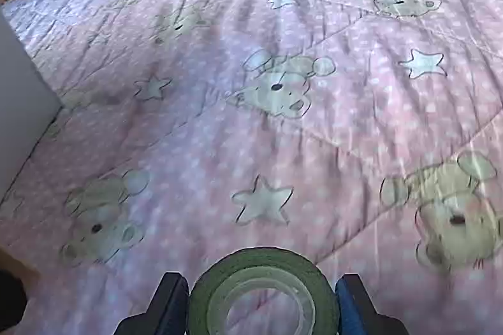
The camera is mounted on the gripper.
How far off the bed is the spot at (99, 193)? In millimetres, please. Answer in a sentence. It's 0mm up.
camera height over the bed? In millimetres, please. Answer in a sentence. It's 147mm up.
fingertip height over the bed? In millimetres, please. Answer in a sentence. I'd estimate 24mm.
